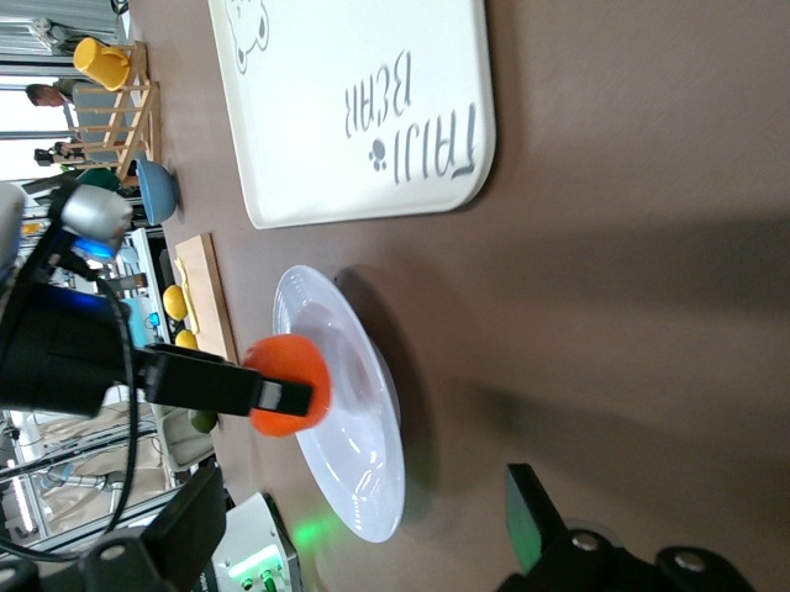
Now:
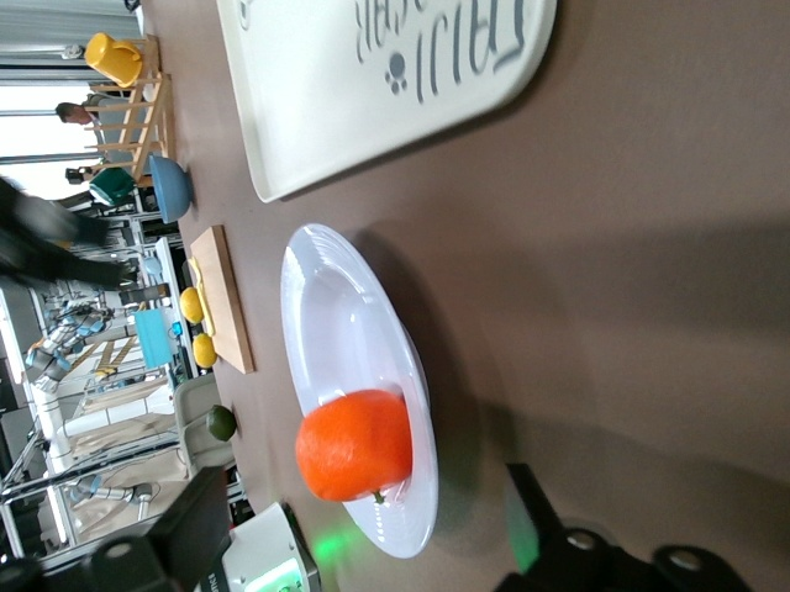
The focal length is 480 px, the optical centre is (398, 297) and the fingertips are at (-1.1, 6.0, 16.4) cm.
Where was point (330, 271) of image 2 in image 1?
[315, 305]
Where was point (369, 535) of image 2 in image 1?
[347, 524]
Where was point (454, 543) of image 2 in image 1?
[418, 530]
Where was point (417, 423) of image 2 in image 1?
[388, 434]
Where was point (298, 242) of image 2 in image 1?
[288, 280]
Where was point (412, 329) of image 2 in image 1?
[385, 355]
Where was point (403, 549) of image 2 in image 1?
[376, 535]
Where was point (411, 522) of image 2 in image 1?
[383, 512]
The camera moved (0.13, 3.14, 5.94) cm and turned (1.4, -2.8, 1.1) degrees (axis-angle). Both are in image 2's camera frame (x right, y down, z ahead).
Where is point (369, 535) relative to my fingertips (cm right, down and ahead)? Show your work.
In image 1: (347, 524)
Lens distortion: small
With the camera's turn undone = (347, 524) rotated by (-1.4, 2.8, -1.1) degrees = (375, 538)
Disparity in x = 375 − 369 = 6 px, too small to triangulate
Estimated depth ≈ 32.6 cm
Right of the camera ≈ -1.9 cm
Down from the camera ≈ 16.3 cm
Offset = (right, down, depth) − fingertips = (-1.9, 16.3, 32.6) − (-1.1, 6.0, 16.4) = (-0.8, 10.3, 16.2) cm
Between the fingers? no
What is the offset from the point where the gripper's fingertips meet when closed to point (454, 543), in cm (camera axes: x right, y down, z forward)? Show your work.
In image 1: (418, 530)
Lens distortion: small
With the camera's turn undone = (418, 530) rotated by (-1.4, 2.8, -1.1) degrees = (447, 545)
Disparity in x = 447 − 454 = -7 px, too small to triangulate
Estimated depth ≈ 29.9 cm
Right of the camera ≈ 3.6 cm
Down from the camera ≈ 15.5 cm
Offset = (right, down, depth) − fingertips = (3.6, 15.5, 29.9) − (-1.1, 6.0, 16.4) = (4.7, 9.5, 13.5) cm
Between the fingers? no
